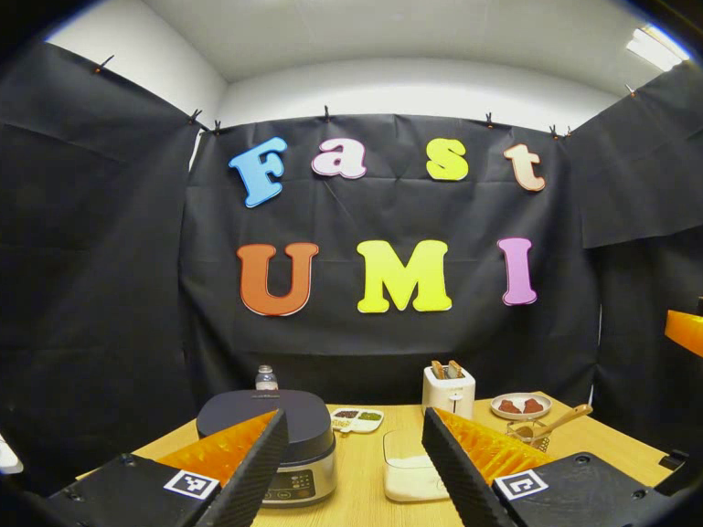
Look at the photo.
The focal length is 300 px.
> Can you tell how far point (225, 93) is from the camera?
That's 65.2 in.
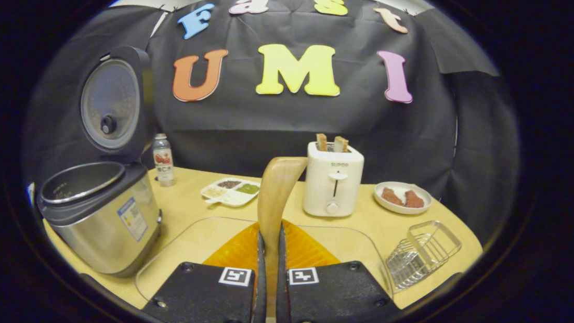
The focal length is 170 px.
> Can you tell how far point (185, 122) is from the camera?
That's 26.1 in.
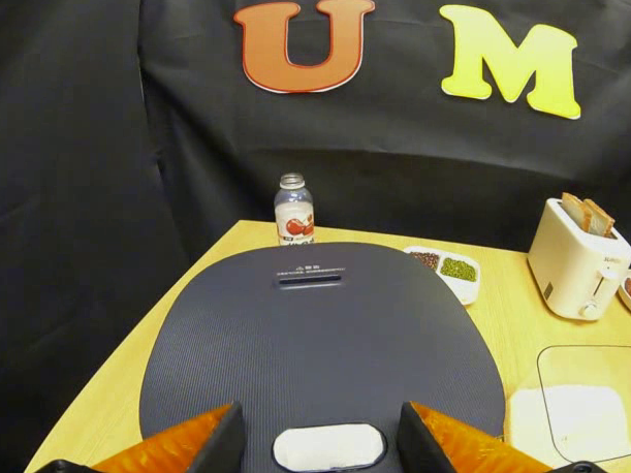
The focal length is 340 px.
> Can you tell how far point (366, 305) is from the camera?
That's 8.0 in.
